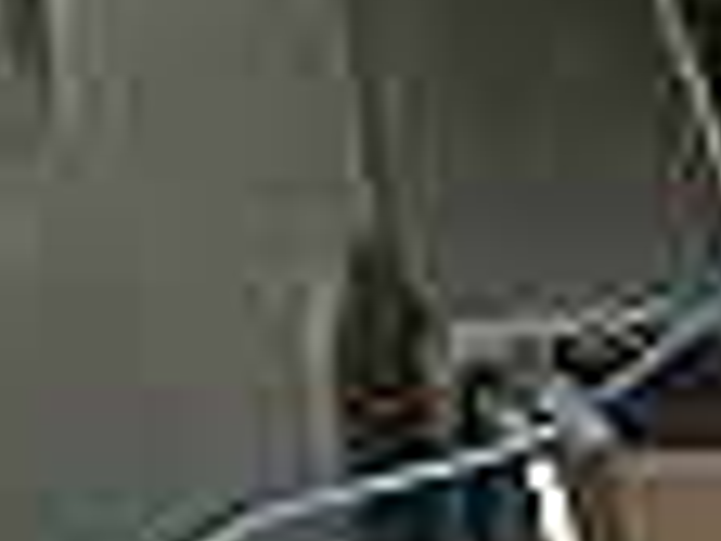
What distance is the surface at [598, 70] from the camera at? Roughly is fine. 54 cm
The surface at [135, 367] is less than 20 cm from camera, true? No
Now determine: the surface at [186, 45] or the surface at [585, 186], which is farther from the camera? The surface at [585, 186]
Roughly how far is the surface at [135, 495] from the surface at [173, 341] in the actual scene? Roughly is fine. 5 cm
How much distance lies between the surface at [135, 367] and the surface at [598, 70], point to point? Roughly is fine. 26 cm
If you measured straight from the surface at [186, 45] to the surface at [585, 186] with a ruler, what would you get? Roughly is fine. 19 cm
